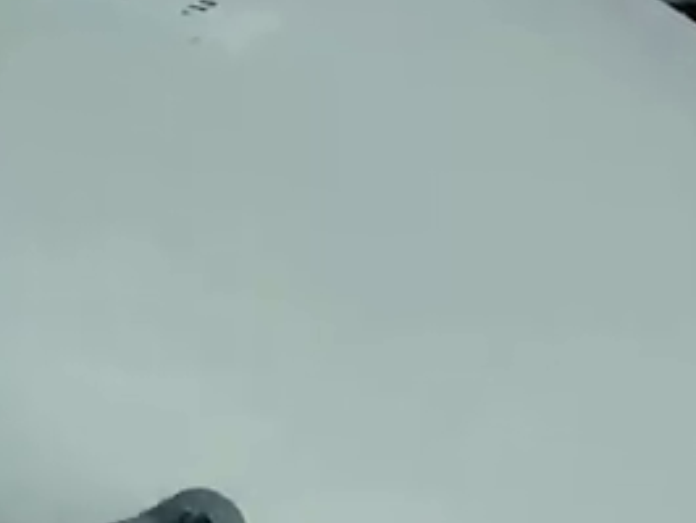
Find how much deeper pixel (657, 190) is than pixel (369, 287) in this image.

0.092 m

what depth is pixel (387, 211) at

0.223 m

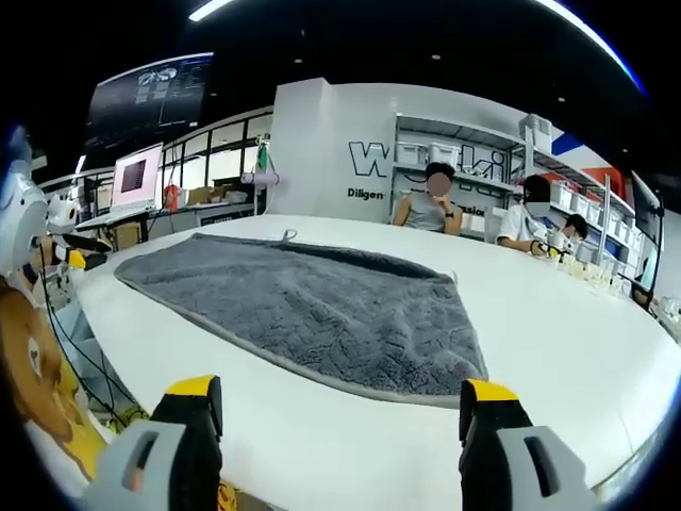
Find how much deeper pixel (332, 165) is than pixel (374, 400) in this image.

2.927 m

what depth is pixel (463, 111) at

2.280 m

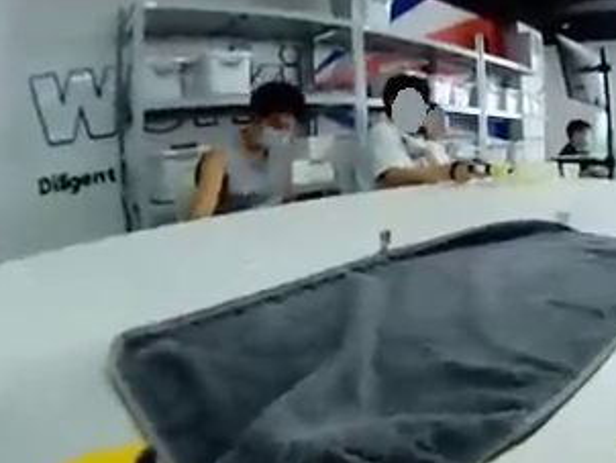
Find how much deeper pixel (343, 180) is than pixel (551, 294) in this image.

2.018 m

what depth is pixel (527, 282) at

0.423 m

